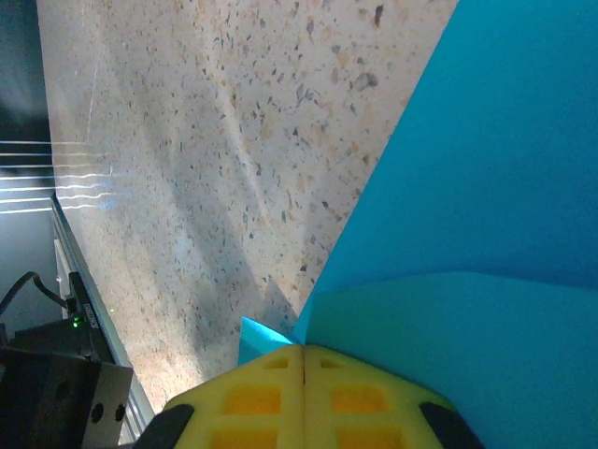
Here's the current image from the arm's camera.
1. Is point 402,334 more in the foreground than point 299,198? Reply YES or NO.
YES
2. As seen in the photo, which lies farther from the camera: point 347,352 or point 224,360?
point 224,360
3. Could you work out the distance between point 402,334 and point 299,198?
42 millimeters
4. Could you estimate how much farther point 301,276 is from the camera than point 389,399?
34 millimeters
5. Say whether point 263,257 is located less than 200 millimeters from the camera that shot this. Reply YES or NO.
YES
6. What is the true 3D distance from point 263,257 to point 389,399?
58 millimeters
